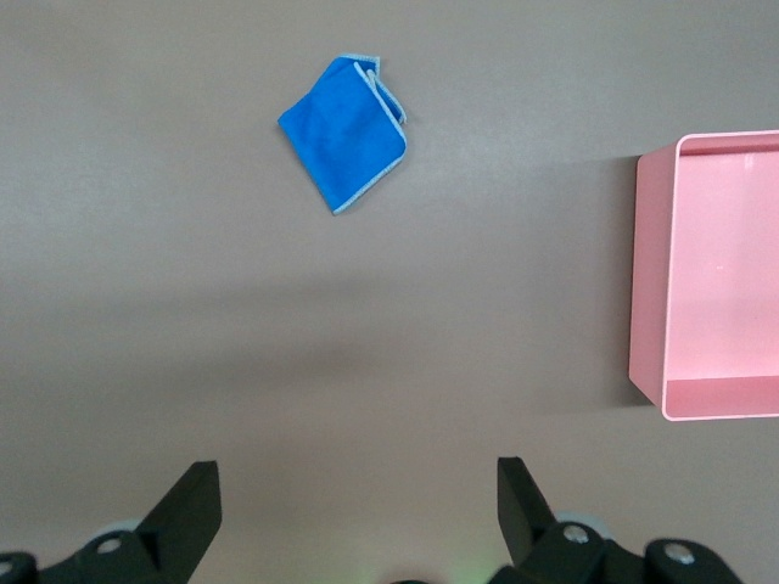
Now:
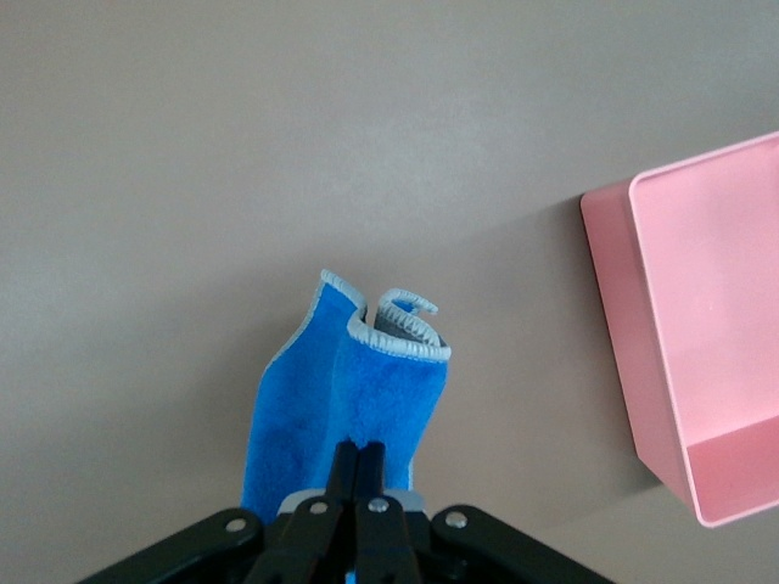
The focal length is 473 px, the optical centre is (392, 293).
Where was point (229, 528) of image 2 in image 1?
on the gripper
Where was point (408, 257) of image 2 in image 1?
[494, 169]
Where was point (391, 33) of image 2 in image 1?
out of view
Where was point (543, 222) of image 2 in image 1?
[604, 169]
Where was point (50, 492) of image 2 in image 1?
[191, 276]
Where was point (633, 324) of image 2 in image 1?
[653, 256]
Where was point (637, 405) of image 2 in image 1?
[639, 328]
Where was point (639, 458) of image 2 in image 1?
[630, 377]
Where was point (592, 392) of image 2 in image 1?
[606, 314]
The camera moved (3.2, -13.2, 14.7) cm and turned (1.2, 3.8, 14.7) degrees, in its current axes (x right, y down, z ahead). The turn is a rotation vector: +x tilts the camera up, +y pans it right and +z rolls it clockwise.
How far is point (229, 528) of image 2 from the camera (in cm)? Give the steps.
In image 1: it moves with the camera, so can't triangulate
Estimated depth ≈ 10.6 cm
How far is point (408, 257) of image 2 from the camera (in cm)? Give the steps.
In image 1: (494, 169)
Lens distortion: small
Without the rotation = (494, 169) rotated by (-1.2, -3.8, -14.7) degrees = (429, 163)
Disparity in y = 163 − 257 = -94 px
Pixels from centre = 163 − 293 = -130 px
Depth = (focal length × move down − pixels from centre × move ahead) / disparity = (473 × (-13.2) − (-130) × 14.7) / (-94) = (-6243.6 − (-1911)) / (-94) = -4332.6 / (-94) = 46.1 cm
